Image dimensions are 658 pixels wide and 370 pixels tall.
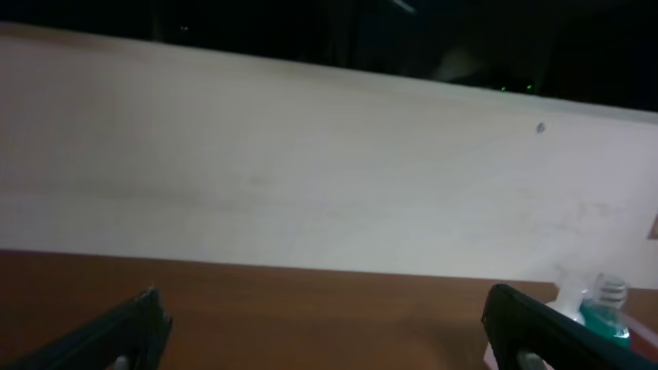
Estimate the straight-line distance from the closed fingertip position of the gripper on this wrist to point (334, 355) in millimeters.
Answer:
409

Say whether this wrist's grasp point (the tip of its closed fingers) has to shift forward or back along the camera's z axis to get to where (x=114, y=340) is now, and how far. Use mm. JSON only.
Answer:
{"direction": "back", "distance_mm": 23}

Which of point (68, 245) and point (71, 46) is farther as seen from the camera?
point (68, 245)

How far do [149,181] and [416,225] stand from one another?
512 mm

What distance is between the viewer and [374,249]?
0.678 m

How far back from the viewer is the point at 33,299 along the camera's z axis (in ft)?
1.586

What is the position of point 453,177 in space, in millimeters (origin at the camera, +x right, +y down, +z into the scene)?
(242, -16, 653)

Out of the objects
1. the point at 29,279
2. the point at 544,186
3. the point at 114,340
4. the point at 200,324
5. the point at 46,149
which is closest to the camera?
the point at 114,340

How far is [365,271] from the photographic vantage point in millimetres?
686

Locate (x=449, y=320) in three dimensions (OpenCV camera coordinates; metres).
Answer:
(0.201, 0.227, 0.559)

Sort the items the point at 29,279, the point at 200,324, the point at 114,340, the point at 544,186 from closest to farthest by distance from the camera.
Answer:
1. the point at 114,340
2. the point at 200,324
3. the point at 29,279
4. the point at 544,186

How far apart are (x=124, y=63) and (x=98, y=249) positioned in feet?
1.128

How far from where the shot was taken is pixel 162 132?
1.890ft

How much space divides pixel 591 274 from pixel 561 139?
33.8 cm

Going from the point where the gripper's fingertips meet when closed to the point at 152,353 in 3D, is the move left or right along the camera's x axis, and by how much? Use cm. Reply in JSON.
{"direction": "left", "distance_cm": 4.6}

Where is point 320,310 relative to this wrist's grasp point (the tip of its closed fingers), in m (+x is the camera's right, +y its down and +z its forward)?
(-0.015, 0.170, 0.447)

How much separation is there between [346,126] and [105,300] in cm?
47.7

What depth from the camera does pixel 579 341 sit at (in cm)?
6.2

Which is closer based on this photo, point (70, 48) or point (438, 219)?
point (70, 48)

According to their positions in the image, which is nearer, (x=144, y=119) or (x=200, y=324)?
(x=200, y=324)

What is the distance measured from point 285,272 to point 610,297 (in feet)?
1.601

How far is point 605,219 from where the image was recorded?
0.713m

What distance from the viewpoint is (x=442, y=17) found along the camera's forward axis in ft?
1.916

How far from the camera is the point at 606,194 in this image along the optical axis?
0.697 m

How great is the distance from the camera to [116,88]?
1.804 feet

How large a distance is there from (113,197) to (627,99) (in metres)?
1.010

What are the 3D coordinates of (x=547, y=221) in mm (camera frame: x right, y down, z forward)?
(460, 76, 701)
